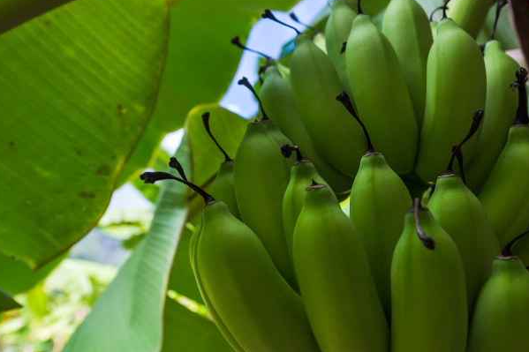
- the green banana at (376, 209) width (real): 0.031 m
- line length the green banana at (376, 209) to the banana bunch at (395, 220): 0.011 m
